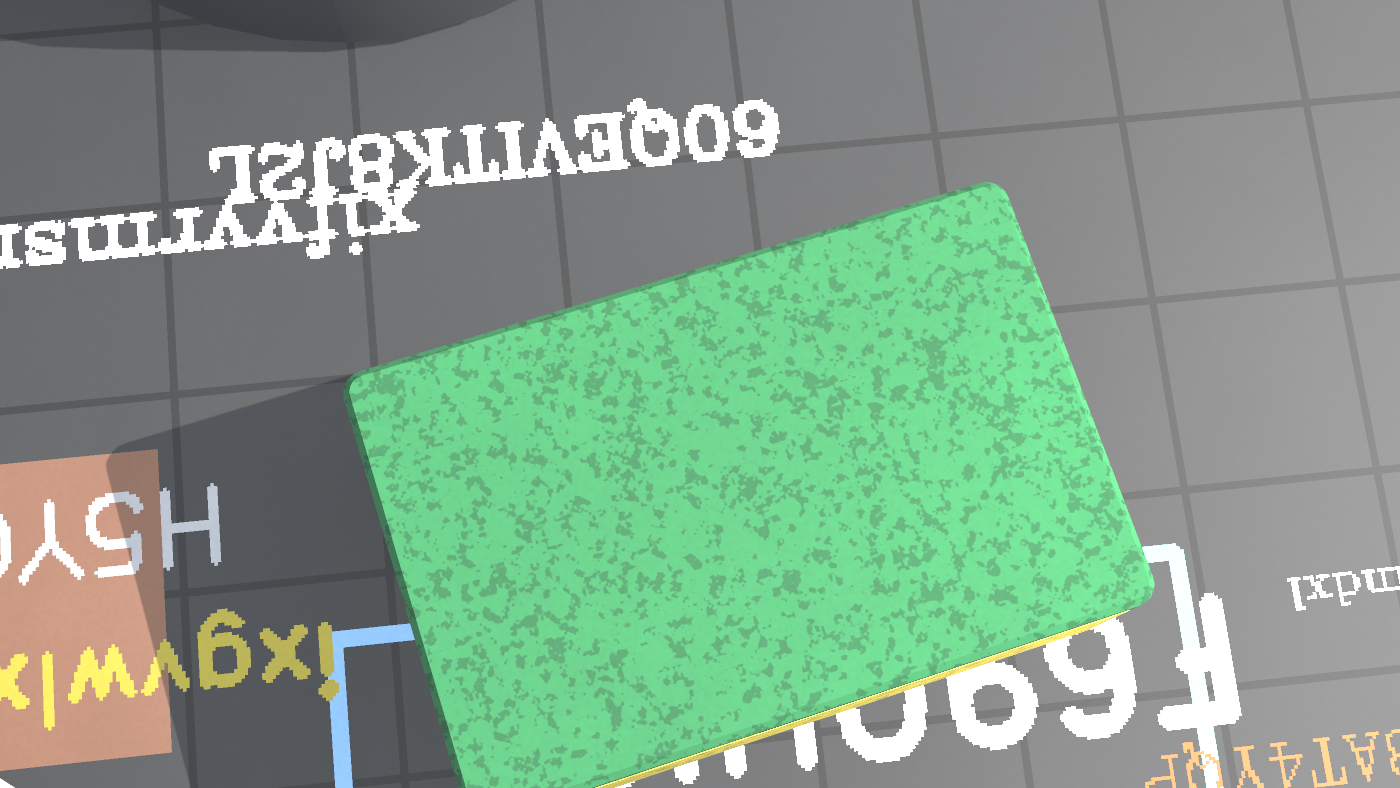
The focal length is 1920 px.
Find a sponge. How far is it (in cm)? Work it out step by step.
Position in the image: (743, 497)
Edge pixels: (404, 604), (1084, 398)
Size in pixels = sqrt((1084 - 404)^2 + (604 - 398)^2) = 711 px
True size: about 9.8 cm
Distance from the camera = focal length * true size / size in pixels = 1920 * 9.8 / 711 = 26.5 cm
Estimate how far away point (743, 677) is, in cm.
25.8
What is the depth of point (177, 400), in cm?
29.8
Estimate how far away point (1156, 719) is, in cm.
29.2
